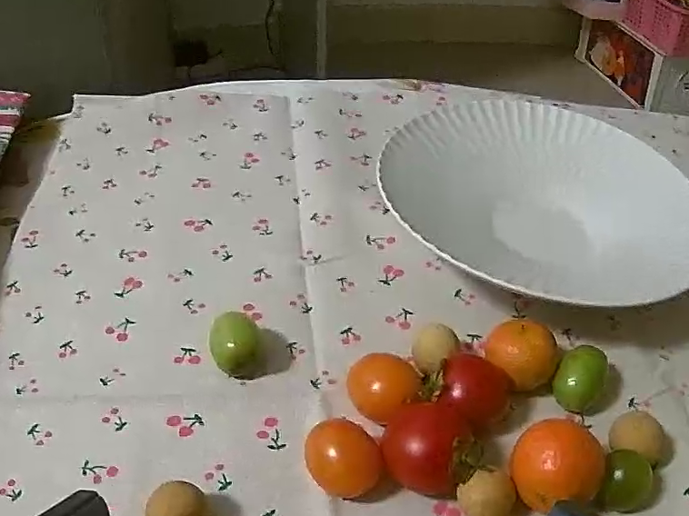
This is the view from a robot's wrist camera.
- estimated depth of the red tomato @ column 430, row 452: 27.2 cm
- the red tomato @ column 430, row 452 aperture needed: 3.9 cm
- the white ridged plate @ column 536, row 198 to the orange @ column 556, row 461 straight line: 22.7 cm
